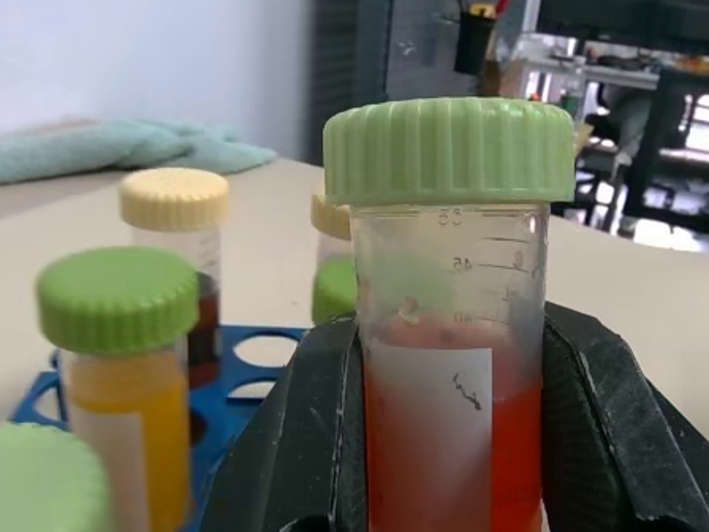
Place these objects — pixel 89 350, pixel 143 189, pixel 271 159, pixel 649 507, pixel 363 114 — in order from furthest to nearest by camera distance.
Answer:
pixel 271 159 > pixel 143 189 > pixel 89 350 > pixel 363 114 > pixel 649 507

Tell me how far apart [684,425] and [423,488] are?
3.2 cm

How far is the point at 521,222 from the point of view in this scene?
0.253 feet

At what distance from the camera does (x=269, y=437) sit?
6.6 cm

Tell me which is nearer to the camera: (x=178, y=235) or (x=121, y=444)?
(x=121, y=444)

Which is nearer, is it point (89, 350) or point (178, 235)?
point (89, 350)

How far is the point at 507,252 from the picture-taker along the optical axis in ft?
0.252

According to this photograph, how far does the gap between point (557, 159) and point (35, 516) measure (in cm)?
8.5

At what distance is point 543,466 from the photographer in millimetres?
82

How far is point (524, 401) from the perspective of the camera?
0.259 feet

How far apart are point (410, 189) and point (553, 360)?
0.094ft

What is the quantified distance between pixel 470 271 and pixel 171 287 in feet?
0.314

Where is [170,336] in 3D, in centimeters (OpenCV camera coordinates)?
(-4.5, 1.7, 15.3)

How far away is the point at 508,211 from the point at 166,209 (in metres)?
0.154

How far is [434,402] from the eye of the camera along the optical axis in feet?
0.253

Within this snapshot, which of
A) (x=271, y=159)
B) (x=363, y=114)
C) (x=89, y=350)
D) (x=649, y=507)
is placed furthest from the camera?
(x=271, y=159)

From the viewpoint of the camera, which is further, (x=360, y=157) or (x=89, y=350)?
(x=89, y=350)

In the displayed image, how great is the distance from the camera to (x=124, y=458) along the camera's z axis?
165 mm

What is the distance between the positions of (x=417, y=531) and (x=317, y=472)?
0.090 feet

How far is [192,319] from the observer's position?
0.159 meters

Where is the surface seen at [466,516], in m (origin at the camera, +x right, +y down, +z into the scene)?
(0.014, 0.032, 0.078)

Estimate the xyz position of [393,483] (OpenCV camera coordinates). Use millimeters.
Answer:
(5, 29, 81)

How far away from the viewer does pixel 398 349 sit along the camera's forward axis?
79mm
